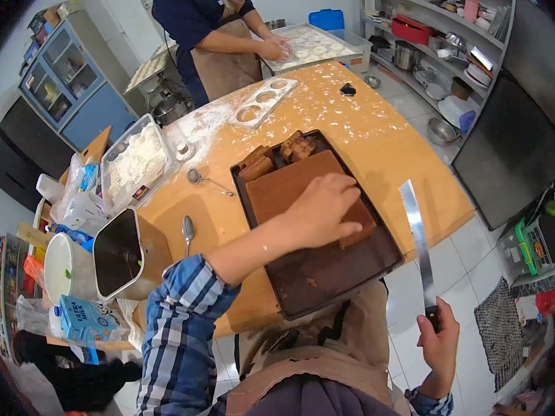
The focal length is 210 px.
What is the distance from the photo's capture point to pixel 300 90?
2.020 feet

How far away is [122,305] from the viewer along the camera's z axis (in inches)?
15.94

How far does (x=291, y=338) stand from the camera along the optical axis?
1.444 ft

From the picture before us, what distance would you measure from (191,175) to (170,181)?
87 mm

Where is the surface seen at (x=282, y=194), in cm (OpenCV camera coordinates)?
(0.9, -2.5, 40.3)

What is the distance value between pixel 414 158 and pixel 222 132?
0.54 meters

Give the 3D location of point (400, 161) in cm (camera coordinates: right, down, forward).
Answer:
(29.0, -11.3, 43.8)

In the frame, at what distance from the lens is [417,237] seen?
0.25m

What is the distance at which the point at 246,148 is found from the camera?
55.1cm

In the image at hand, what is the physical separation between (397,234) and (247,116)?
20.89 inches

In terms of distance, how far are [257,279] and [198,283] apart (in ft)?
0.49

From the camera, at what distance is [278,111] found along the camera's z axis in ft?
1.93

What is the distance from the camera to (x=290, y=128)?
1.793 ft

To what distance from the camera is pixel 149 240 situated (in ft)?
1.27

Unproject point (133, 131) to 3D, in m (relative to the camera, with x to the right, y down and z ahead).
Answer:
(-0.579, -0.303, 0.667)

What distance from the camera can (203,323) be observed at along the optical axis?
25.2 centimetres
